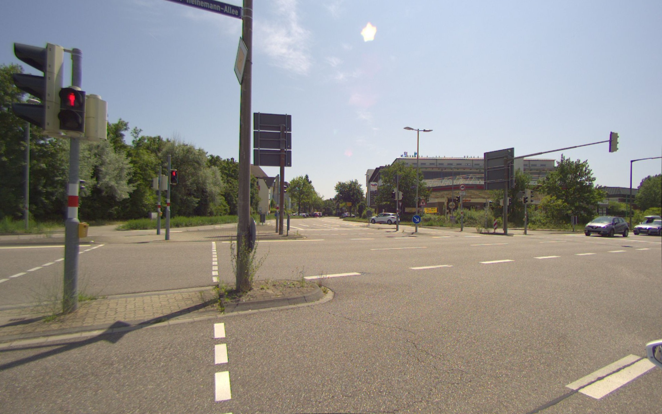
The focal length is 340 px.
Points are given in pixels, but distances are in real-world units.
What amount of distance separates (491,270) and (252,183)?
228 feet

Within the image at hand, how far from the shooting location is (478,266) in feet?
30.3

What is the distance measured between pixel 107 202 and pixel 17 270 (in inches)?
999

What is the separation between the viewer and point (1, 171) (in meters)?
21.7

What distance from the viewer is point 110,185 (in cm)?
2646

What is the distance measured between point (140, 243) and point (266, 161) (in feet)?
29.0

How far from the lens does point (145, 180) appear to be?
3610cm

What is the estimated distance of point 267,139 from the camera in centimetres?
1960

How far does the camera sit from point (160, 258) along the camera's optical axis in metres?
8.94

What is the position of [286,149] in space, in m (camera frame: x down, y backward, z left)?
(-3.36, -19.81, 2.76)

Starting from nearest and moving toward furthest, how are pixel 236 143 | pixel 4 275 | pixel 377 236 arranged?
1. pixel 236 143
2. pixel 4 275
3. pixel 377 236

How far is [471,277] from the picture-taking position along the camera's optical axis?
7.69m

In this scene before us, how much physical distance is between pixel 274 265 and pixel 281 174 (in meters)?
11.6

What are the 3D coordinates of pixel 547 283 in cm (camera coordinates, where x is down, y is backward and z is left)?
(152, -726, -457)

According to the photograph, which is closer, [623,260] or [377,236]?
[623,260]

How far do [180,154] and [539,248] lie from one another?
1473 inches

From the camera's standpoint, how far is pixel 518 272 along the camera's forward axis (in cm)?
840

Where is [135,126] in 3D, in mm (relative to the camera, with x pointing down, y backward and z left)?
(-7731, -32744, 19070)

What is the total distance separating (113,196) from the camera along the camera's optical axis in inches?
1148

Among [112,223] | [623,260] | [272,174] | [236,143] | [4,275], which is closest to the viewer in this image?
[236,143]

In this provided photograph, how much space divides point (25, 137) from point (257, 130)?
12.7m

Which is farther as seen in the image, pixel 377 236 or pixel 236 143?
pixel 377 236

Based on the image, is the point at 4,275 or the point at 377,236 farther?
the point at 377,236
